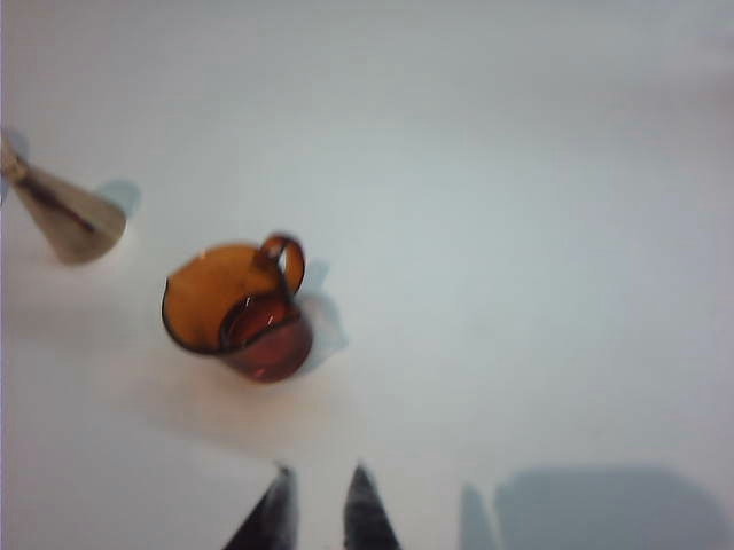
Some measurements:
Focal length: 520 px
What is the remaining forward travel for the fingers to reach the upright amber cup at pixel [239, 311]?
17.2 centimetres

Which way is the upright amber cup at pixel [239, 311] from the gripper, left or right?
left

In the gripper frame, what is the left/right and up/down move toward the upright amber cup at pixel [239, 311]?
6.9 centimetres left, 8.7 centimetres down

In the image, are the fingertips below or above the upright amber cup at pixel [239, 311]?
below

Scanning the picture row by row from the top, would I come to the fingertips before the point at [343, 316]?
no

